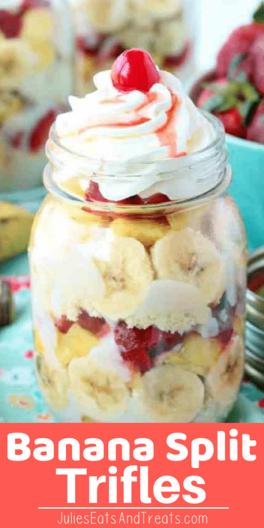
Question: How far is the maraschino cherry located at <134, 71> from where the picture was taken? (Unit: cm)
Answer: Approx. 60.8 centimetres

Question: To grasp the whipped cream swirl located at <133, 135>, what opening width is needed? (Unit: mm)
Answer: Approx. 65 millimetres

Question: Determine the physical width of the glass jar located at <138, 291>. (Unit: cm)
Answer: Approx. 9.2 centimetres

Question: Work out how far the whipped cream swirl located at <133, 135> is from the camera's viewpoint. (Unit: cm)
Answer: Approx. 60.2 centimetres

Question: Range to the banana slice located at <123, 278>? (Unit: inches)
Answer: Approx. 23.8 inches

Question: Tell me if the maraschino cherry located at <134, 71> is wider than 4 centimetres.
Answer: Nope

